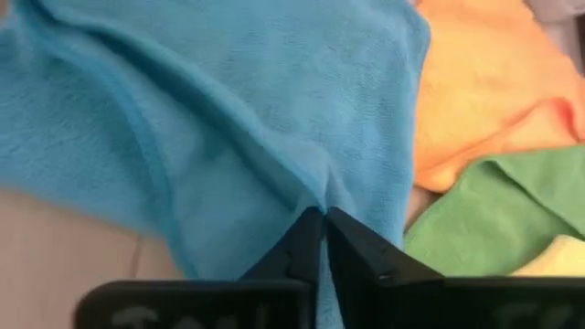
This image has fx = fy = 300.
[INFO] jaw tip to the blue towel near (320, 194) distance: 9mm.
